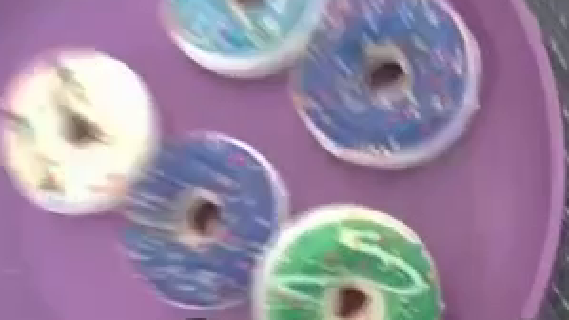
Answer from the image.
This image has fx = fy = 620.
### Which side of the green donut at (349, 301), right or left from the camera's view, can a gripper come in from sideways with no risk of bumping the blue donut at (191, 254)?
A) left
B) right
B)

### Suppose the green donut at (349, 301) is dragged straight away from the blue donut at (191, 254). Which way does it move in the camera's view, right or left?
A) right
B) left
A)

